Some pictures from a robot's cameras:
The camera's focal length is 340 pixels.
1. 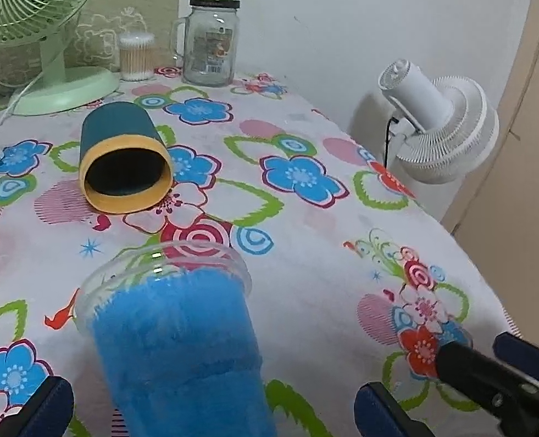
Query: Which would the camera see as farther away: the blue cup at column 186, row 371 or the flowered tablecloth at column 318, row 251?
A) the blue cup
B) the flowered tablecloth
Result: B
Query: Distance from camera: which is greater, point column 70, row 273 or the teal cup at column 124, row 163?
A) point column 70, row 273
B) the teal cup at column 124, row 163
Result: B
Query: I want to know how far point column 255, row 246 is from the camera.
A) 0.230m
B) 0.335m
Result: A
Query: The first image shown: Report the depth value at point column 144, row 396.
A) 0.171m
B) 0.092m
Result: B
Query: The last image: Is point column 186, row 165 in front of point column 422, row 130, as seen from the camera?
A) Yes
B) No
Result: A
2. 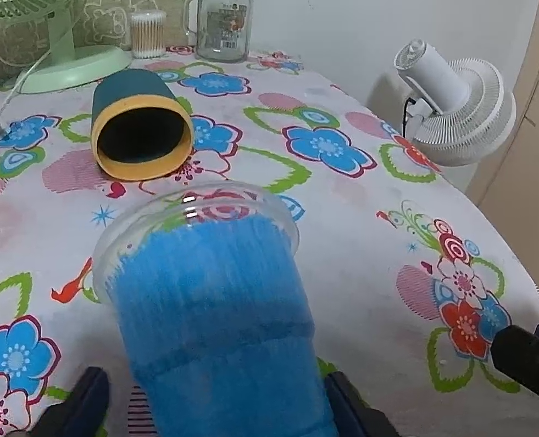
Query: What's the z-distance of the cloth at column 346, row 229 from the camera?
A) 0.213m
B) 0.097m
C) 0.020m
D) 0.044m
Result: A
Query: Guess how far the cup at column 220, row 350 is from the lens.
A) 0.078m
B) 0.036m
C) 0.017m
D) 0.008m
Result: A
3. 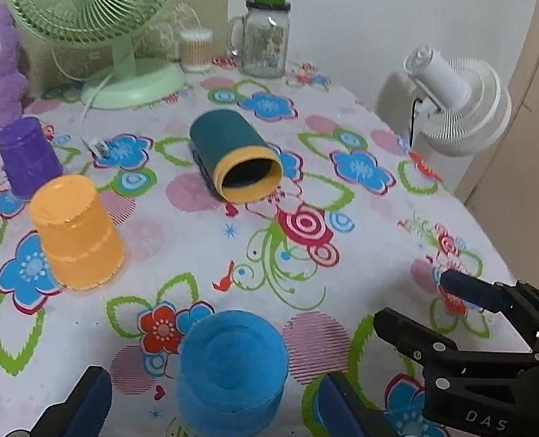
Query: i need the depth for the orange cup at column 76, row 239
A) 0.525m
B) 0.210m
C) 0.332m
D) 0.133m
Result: B
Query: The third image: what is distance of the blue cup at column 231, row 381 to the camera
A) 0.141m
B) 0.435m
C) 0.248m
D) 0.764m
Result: A
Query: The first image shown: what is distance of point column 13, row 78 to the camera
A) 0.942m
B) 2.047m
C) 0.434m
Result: C
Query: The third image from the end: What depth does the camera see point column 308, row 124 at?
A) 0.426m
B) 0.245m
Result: A
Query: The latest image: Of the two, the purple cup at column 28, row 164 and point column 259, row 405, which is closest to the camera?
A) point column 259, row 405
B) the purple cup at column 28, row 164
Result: A
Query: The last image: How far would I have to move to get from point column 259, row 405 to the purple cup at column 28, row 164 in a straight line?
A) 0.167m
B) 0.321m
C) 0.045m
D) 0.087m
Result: B
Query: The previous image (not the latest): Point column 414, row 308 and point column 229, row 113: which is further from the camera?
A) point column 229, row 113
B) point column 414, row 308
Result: A
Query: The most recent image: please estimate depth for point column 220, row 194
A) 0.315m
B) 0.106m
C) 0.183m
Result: A
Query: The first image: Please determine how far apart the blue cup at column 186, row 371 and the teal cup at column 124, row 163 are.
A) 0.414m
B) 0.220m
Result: B
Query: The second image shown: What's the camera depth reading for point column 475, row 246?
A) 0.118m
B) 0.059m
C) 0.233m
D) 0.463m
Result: C
